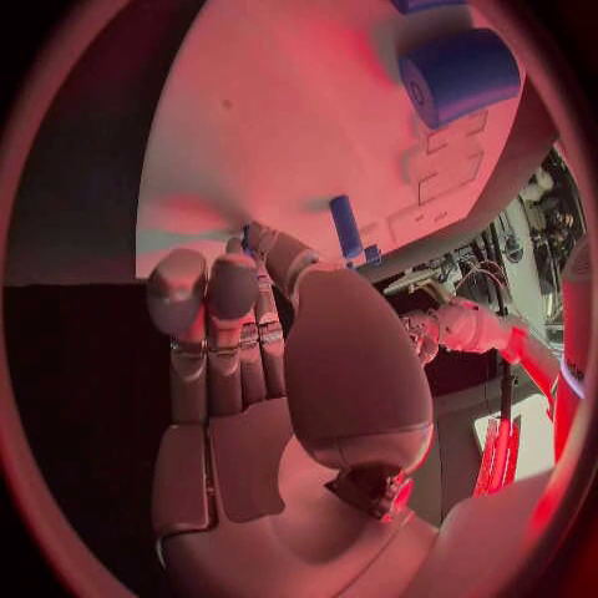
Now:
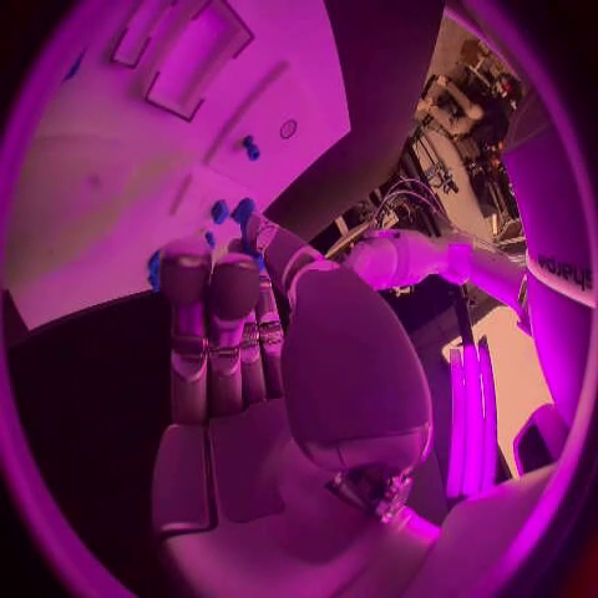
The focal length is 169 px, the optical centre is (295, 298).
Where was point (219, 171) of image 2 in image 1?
[391, 227]
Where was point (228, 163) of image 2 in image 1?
[399, 225]
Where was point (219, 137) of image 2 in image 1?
[408, 209]
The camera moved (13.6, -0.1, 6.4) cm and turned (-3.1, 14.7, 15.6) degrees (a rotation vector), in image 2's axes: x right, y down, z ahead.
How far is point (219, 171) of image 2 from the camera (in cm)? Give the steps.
In image 1: (391, 227)
Lens distortion: too large to triangulate
Depth ≈ 15.9 cm
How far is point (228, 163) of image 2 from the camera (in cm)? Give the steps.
In image 1: (399, 225)
Lens distortion: too large to triangulate
Depth ≈ 15.7 cm
